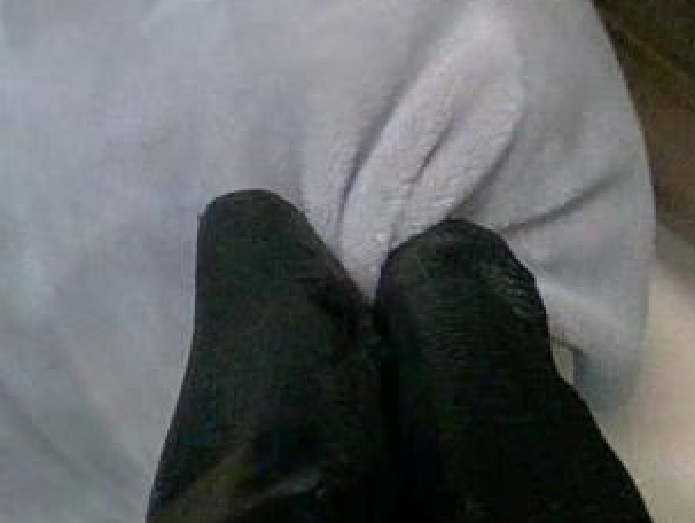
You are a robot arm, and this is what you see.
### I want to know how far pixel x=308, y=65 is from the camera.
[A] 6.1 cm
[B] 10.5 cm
B

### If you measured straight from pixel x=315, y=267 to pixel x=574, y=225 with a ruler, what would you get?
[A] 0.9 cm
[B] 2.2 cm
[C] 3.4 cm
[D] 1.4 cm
C

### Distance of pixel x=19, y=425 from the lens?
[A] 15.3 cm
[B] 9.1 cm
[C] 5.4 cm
A

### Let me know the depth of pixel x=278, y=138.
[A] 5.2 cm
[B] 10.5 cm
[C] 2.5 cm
B

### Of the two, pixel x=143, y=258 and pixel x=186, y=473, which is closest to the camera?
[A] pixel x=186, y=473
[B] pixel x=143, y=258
A

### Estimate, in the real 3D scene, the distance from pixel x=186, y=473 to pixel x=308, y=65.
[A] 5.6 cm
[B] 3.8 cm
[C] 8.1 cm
A

